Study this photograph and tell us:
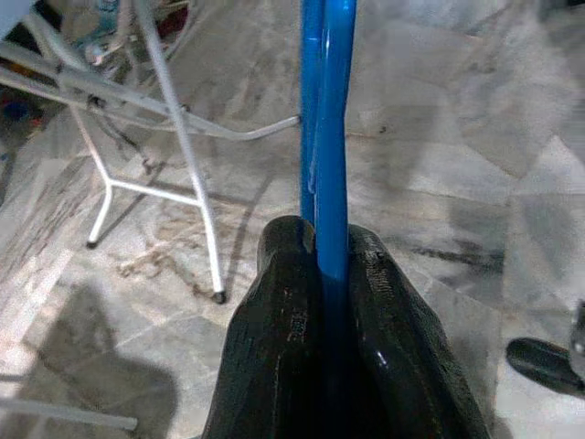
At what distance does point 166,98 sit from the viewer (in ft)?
2.373

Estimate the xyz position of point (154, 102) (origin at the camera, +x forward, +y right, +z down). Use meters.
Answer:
(0.759, -0.288, -0.238)

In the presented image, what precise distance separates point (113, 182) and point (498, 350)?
3.302ft

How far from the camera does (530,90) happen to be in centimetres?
91.8

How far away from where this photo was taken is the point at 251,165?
1.083 meters

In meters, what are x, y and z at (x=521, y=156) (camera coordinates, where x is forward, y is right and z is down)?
(0.853, 0.514, -0.144)

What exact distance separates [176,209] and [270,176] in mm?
300

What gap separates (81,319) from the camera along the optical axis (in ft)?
3.349

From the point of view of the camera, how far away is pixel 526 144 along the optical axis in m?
0.862

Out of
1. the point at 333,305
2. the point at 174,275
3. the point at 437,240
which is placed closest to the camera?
the point at 333,305

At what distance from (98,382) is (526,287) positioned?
986 mm

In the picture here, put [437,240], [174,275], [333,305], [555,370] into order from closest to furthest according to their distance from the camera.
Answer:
[333,305]
[555,370]
[437,240]
[174,275]

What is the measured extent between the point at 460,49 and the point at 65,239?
132.9 cm

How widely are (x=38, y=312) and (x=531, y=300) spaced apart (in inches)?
49.69

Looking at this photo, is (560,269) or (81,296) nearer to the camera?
(560,269)

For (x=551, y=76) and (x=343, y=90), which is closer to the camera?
(x=343, y=90)

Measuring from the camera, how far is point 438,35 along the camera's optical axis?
1.096 m

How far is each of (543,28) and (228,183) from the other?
94.1 cm

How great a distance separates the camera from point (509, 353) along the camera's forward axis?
2.185ft

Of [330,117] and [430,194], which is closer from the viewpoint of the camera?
[330,117]

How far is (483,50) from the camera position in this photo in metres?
1.017

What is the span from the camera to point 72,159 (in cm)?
141.0

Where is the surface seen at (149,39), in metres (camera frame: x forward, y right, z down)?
(0.662, -0.261, -0.320)
